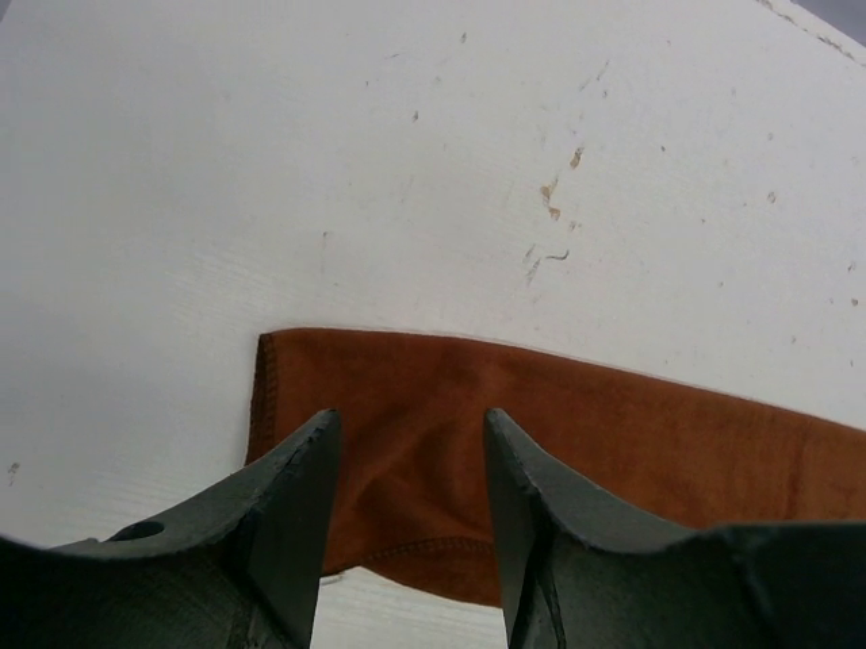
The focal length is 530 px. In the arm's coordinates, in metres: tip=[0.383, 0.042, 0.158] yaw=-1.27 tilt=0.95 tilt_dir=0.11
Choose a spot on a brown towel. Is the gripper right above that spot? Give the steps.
Brown towel: at (701, 459)
Going straight down, the gripper lands at: (353, 395)
Error right in the image: about 0.229 m
Error up in the image: about -0.044 m
Image right, in the arm's axes = (cos(yaw), sin(yaw)) = (cos(-1.27), sin(-1.27)) = (0.296, -0.955)
Image up, in the arm's axes = (-sin(yaw), cos(yaw)) = (0.955, 0.296)
Move = error right * image right + error up * image up = 0.229 * (0.296, -0.955) + (-0.044) * (0.955, 0.296) = (0.026, -0.232) m
Target = tip + move = (0.383, 0.042) + (0.026, -0.232) = (0.409, -0.190) m
Distance to move = sqrt(0.026^2 + (-0.232)^2) = 0.233 m
Lined up (within 0.02 m)? 0.233 >= 0.02, so no
